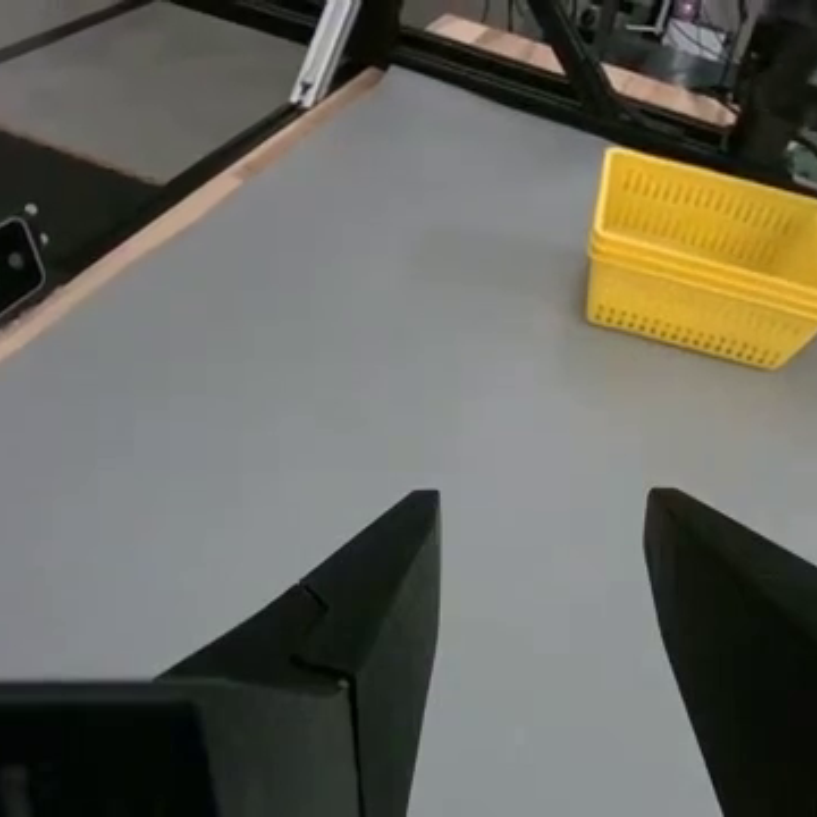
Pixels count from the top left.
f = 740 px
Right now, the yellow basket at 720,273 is 33 cm from the gripper tips.
